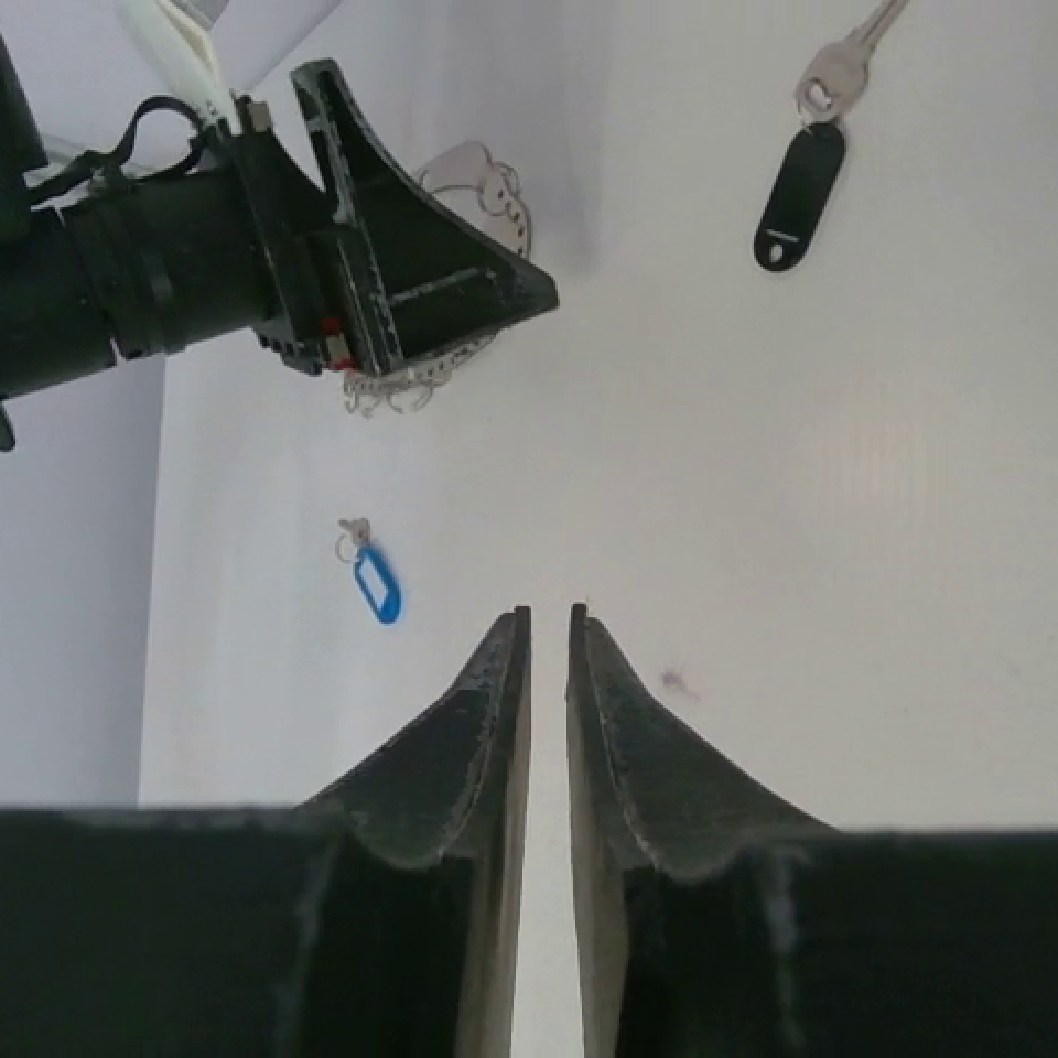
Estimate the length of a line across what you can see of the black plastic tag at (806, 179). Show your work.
True span ~ 4.8 cm
Edges: (772, 269), (827, 125)
Apparent span = sqrt((827 - 772)**2 + (269 - 125)**2) = 154 px
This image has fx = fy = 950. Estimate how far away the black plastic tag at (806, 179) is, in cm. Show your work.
Depth = focal length * true span / apparent span = 950 * 4.8 / 154 = 29.6 cm
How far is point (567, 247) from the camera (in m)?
0.400
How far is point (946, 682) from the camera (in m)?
0.261
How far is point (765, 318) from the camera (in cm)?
31.9
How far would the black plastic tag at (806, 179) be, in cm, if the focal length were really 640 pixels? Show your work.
Depth = focal length * true span / apparent span = 640 * 4.8 / 154 = 19.9 cm
